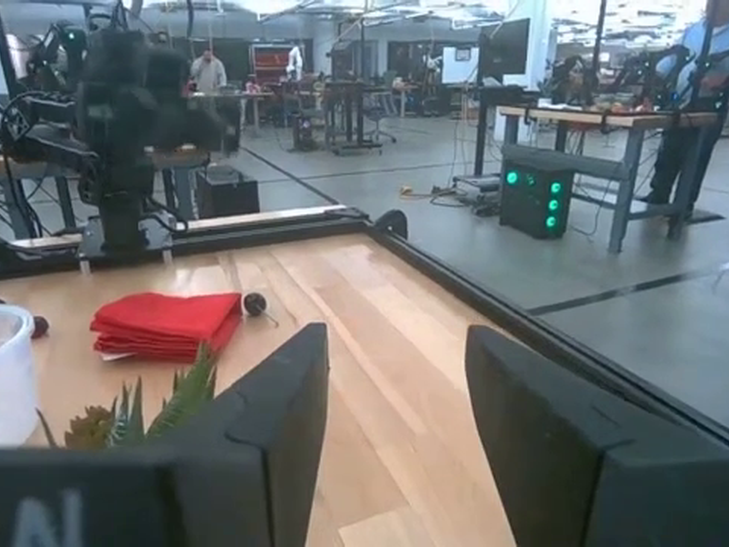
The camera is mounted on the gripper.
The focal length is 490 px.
**How far ahead, along the approach direction, is the plant at (183,401) from the gripper fingers? Reply in plain English.**
That'd be 9.7 centimeters.

**Measure the sideways offset of the plant at (183,401) from the jaws. Reply in plain English.**
9.2 centimeters to the left, more or less.

**In the wrist camera, up or down from the end effector centerline, how far is the plant at (183,401)? Reply in plain English.**
Go 8.2 centimeters down.

